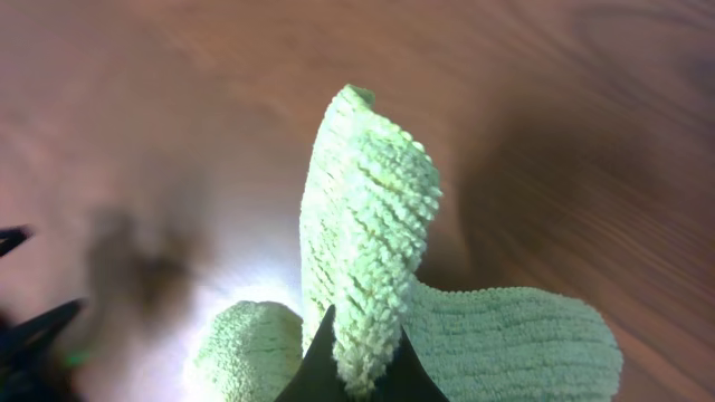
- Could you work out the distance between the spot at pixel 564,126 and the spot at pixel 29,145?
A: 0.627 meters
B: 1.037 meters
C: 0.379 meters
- A
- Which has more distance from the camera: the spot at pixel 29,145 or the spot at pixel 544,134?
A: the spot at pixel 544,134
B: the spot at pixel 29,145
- B
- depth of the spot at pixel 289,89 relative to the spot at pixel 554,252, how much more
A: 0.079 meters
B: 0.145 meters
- A
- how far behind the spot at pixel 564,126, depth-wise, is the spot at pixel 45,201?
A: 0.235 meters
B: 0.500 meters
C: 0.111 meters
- C
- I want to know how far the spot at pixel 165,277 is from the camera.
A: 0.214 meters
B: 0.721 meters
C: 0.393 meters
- C
